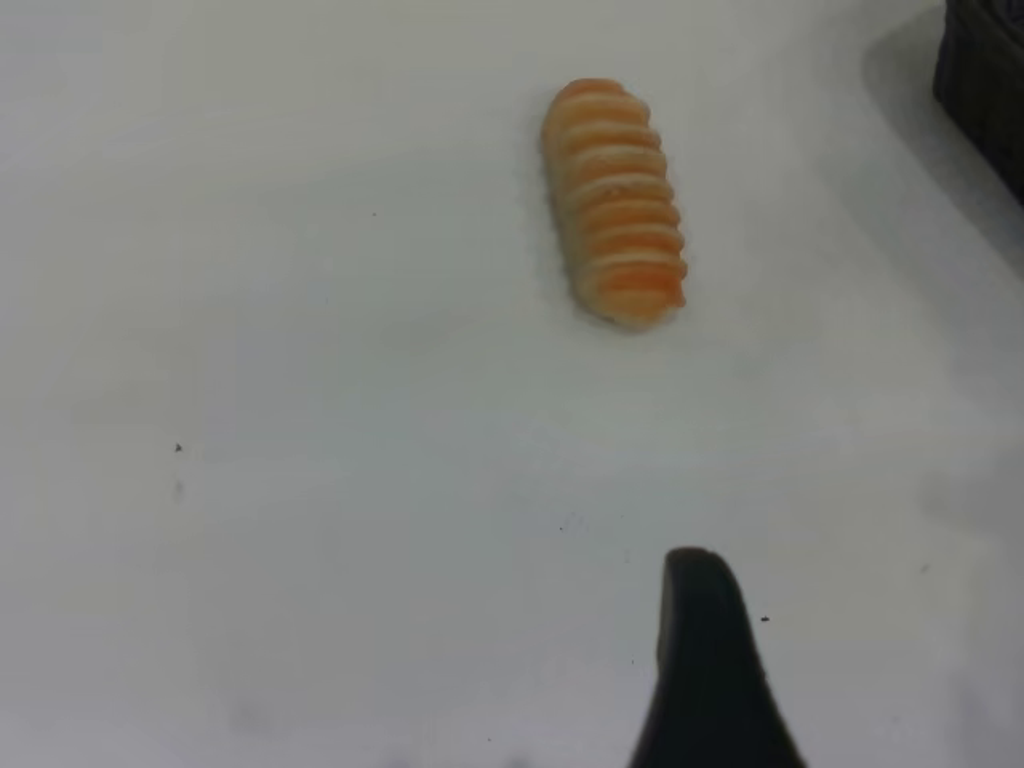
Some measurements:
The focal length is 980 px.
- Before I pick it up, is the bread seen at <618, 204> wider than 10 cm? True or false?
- false
